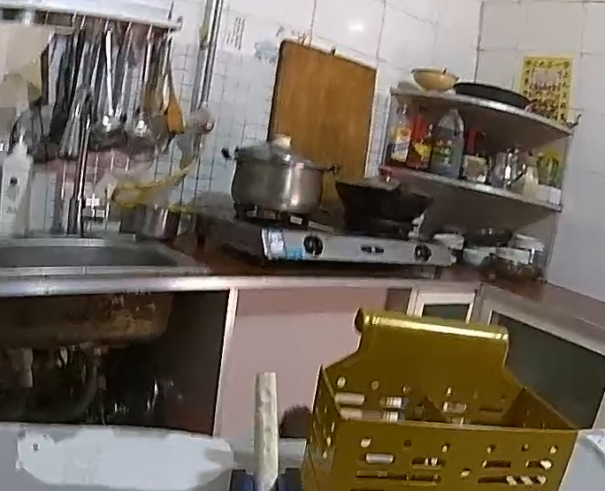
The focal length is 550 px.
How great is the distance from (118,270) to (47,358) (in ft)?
1.76

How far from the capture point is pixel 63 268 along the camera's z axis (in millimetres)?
971

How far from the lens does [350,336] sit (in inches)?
58.09

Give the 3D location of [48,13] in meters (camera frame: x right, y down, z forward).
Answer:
(-0.640, -0.643, 1.242)

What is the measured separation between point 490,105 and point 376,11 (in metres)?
0.56

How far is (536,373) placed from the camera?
59.90 inches

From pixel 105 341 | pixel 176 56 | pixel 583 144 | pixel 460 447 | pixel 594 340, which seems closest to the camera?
pixel 460 447

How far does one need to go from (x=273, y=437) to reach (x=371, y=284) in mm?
1271

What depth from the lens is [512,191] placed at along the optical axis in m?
1.98

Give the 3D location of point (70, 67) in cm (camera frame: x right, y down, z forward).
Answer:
(-60.1, -50.2, 132.4)

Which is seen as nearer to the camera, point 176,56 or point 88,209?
point 88,209

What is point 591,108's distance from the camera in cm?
195.0

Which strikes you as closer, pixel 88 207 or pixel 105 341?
pixel 105 341

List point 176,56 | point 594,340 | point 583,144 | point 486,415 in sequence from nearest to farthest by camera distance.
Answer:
point 486,415, point 594,340, point 176,56, point 583,144

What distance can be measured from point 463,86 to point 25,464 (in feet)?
6.69

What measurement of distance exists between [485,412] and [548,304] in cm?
135.7

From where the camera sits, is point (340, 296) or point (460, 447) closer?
point (460, 447)

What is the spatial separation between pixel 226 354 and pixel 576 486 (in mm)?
864

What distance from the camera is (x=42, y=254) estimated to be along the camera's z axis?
1.10 m

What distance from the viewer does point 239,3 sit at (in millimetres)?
1647

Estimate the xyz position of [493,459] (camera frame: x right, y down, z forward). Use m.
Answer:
(0.108, 0.114, 0.273)

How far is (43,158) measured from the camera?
4.401ft

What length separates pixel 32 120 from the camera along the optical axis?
131.2cm
